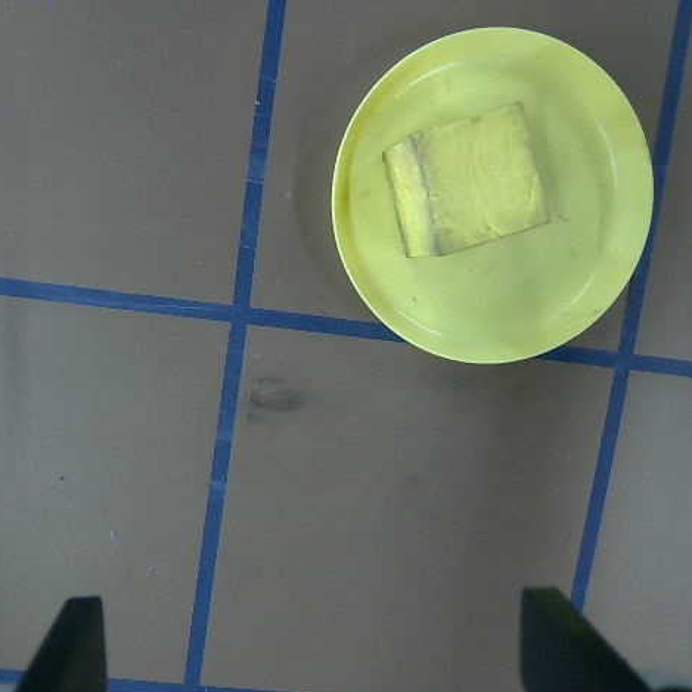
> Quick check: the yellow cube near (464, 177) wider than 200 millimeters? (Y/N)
N
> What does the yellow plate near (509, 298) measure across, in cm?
Looks like 18.4 centimeters.
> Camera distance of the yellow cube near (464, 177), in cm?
Close to 33.5 centimeters.
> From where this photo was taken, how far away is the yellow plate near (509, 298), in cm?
Estimated at 40.4 centimeters.
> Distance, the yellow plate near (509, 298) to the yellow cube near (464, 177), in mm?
I get 99 millimeters.
